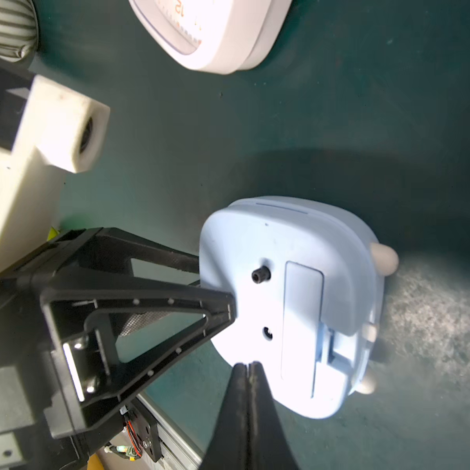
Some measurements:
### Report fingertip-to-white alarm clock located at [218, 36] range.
Roughly 12.7 centimeters.

